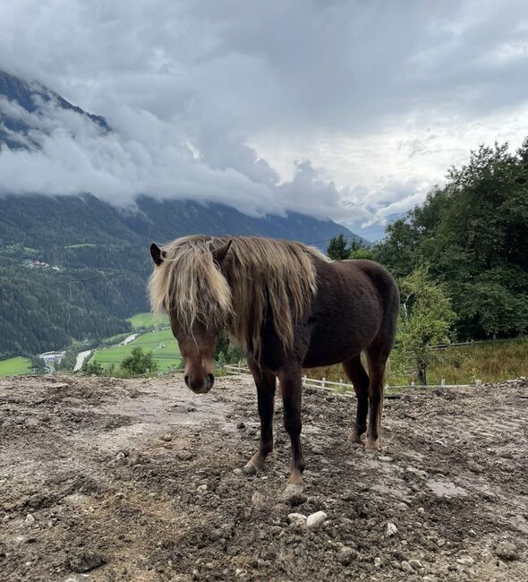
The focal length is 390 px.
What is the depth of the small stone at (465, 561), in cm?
281.1
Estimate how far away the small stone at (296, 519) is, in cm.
309.8
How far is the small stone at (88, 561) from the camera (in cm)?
260.2
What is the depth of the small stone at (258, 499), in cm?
340.2
